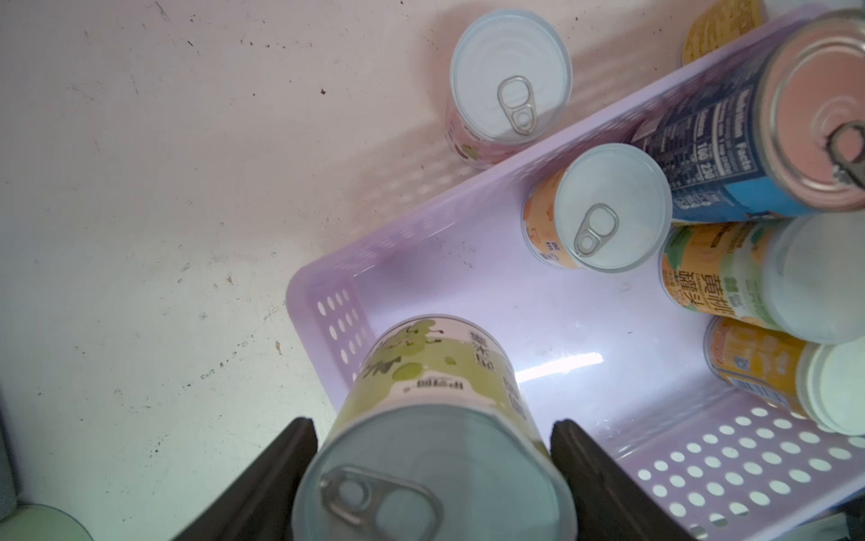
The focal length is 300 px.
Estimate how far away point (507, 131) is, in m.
0.186
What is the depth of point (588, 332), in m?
0.252
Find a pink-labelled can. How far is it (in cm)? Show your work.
Position in the image: (512, 74)
Opposite edges: (450, 84), (568, 97)
Apparent size = sqrt((568 - 450)**2 + (97 - 84)**2) = 119 px
Actual size ~ 7.3 cm
Depth = focal length * actual size / apparent size = 300 * 7.3 / 119 = 18.4 cm
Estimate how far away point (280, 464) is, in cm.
7.5
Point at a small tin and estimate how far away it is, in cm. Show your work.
Position in the image: (596, 213)
Opposite edges: (567, 167), (634, 266)
Apparent size = sqrt((634 - 567)**2 + (266 - 167)**2) = 120 px
Actual size ~ 7.2 cm
Depth = focal length * actual size / apparent size = 300 * 7.2 / 120 = 18.0 cm
